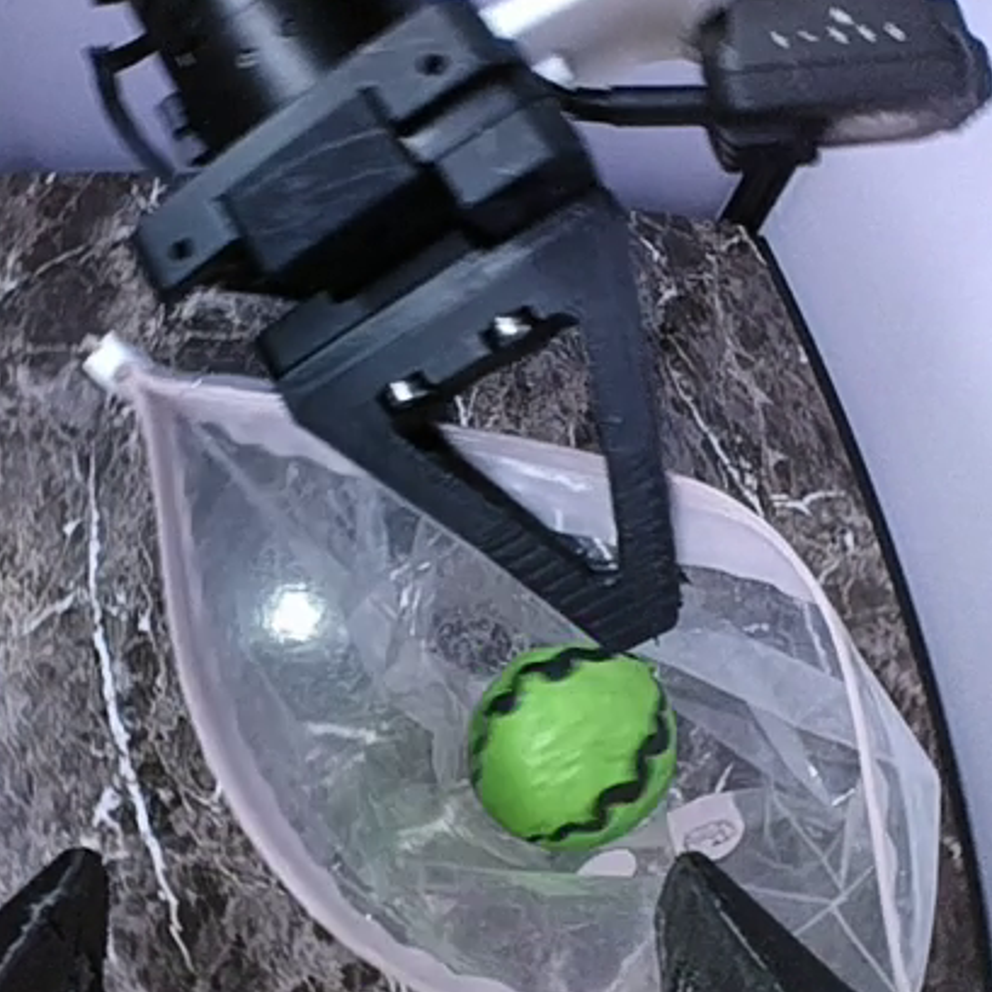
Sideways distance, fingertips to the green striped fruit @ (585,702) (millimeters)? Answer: 39 right
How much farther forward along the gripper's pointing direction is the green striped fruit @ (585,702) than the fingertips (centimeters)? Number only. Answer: 6.0
